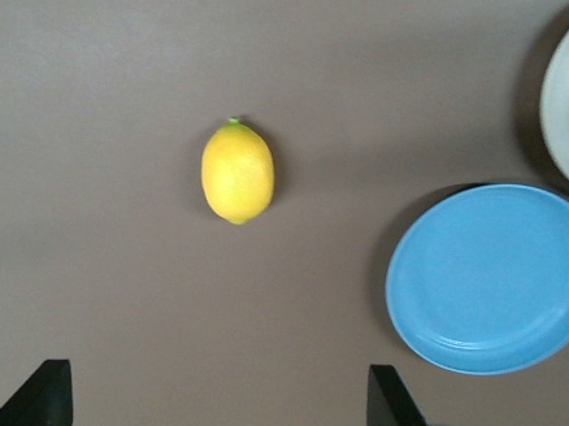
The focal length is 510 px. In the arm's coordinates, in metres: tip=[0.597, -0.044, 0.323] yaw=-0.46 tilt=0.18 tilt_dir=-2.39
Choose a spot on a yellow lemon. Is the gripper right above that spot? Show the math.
Yellow lemon: pixel (237, 173)
Going straight down, the gripper lands at: (259, 191)
Error right in the picture ≈ -0.018 m
Error up in the picture ≈ 0.017 m
Picture right, in the arm's axes = (cos(yaw), sin(yaw)) = (cos(-0.46), sin(-0.46)) = (0.896, -0.444)
Picture up, in the arm's axes = (-sin(yaw), cos(yaw)) = (0.444, 0.896)
Move = error right × picture right + error up × picture up = -0.018 × (0.896, -0.444) + 0.017 × (0.444, 0.896) = (-0.009, 0.023) m
New position = tip + move = (0.597, -0.044) + (-0.009, 0.023) = (0.588, -0.021) m
Length of the move = √((-0.009)² + 0.023²) = 0.025 m
Lined up (within 0.02 m)? 0.025 ≥ 0.02, so no
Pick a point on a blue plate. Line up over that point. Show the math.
Blue plate: pixel (495, 278)
Going straight down, the gripper lands at: (259, 191)
Error right in the picture ≈ 0.226 m
Error up in the picture ≈ -0.102 m
Picture right, in the arm's axes = (cos(yaw), sin(yaw)) = (cos(-0.46), sin(-0.46)) = (0.896, -0.444)
Picture up, in the arm's axes = (-sin(yaw), cos(yaw)) = (0.444, 0.896)
Move = error right × picture right + error up × picture up = 0.226 × (0.896, -0.444) + (-0.102) × (0.444, 0.896) = (0.157, -0.192) m
New position = tip + move = (0.597, -0.044) + (0.157, -0.192) = (0.754, -0.236) m
Length of the move = √(0.157² + (-0.192)²) = 0.248 m
Lined up already (within 0.02 m)? 0.248 ≥ 0.02, so no
